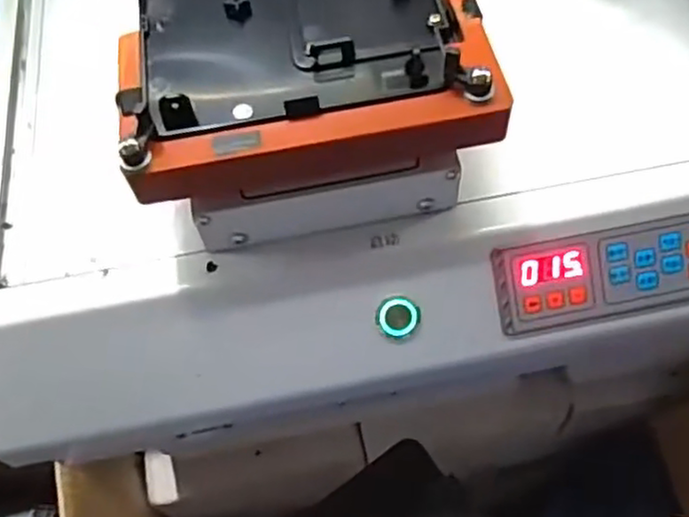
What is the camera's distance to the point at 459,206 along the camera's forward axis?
12.81 inches

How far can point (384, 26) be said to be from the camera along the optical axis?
30.6 cm

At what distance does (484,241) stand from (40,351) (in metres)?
0.210

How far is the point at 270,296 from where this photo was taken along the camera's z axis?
32.0 centimetres

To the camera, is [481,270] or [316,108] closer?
[316,108]

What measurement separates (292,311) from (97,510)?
30.4 centimetres

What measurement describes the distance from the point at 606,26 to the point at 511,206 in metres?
0.138

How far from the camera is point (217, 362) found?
0.318 m

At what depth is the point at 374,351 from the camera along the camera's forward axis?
32.2 centimetres

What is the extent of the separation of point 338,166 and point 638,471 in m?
0.470

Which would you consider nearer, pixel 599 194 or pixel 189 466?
pixel 599 194

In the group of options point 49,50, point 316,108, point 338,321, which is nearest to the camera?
point 316,108

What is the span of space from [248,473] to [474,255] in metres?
0.386

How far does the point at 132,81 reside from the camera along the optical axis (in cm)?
29.4

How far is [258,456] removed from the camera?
0.618m

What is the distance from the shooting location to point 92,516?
509 millimetres

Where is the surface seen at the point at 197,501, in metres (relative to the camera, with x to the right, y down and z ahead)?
(-0.133, 0.221, 0.616)

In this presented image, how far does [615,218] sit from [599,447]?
1.304ft

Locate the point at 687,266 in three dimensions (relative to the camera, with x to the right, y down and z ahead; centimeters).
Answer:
(16.6, 0.4, 32.4)

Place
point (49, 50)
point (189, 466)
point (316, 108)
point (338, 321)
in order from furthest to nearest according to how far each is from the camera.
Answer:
1. point (189, 466)
2. point (49, 50)
3. point (338, 321)
4. point (316, 108)

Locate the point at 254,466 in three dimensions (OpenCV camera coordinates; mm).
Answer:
(-81, 190, 619)

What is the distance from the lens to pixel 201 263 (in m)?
0.318

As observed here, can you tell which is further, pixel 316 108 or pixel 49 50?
pixel 49 50
